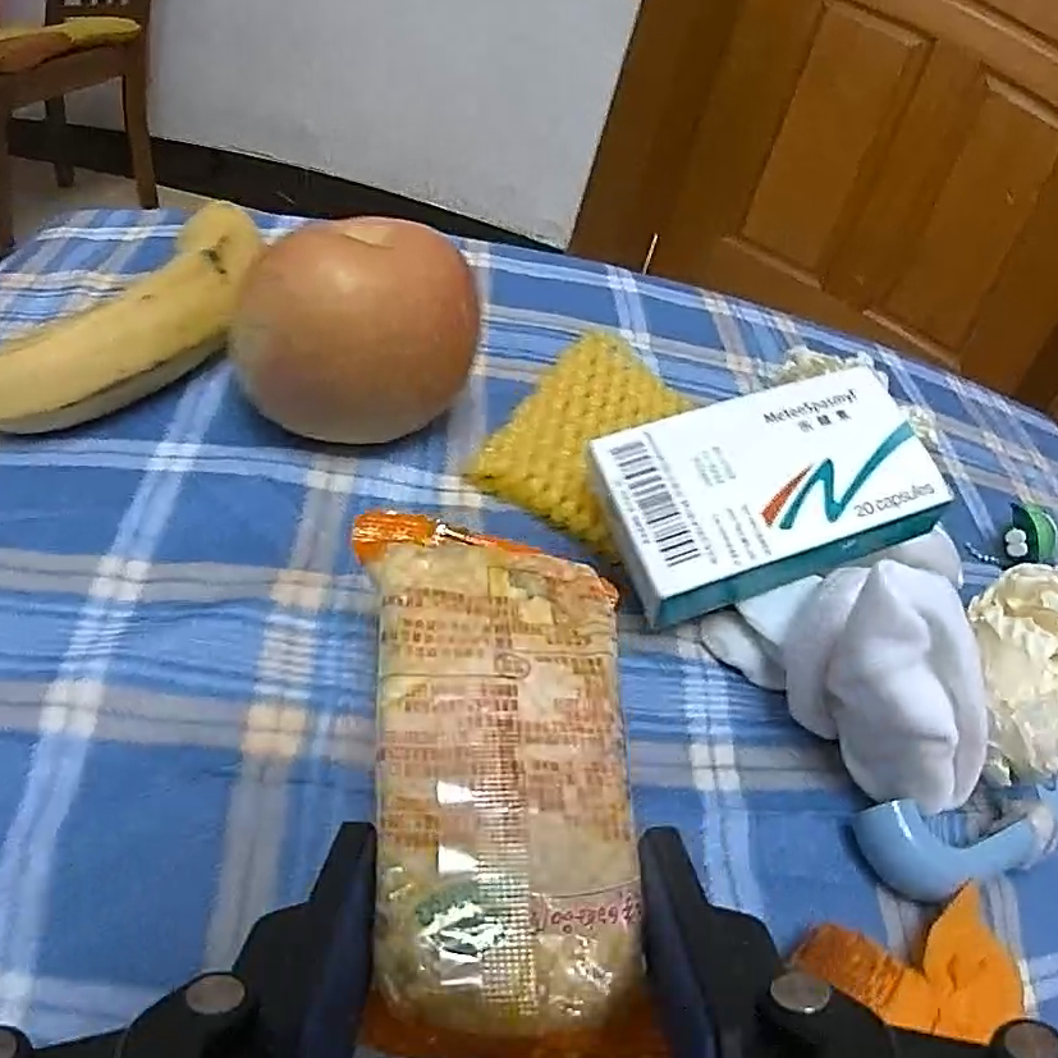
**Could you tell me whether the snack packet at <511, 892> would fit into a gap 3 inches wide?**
Yes

